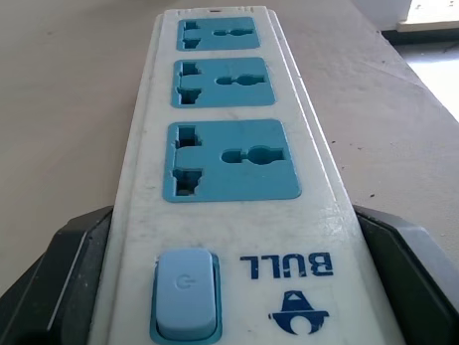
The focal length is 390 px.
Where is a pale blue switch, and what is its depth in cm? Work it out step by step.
Location: (185, 275)
Edges: (185, 249), (185, 340)
Size in pixels = 340 - 249 = 91 px
Actual size: about 1.7 cm
Distance from the camera = focal length * actual size / size in pixels = 390 * 1.7 / 91 = 7.3 cm
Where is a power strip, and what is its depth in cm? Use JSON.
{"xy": [242, 305], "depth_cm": 7.2}
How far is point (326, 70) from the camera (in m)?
0.19
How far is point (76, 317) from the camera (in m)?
0.07
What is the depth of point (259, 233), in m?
0.08
